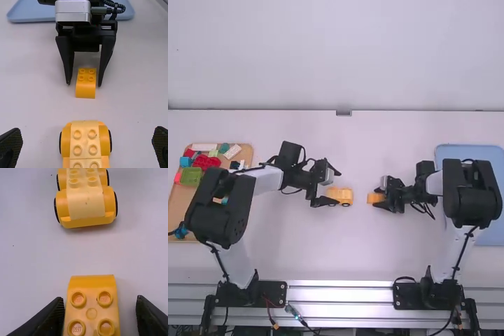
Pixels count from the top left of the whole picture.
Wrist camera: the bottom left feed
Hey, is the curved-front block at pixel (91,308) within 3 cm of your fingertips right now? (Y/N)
Y.
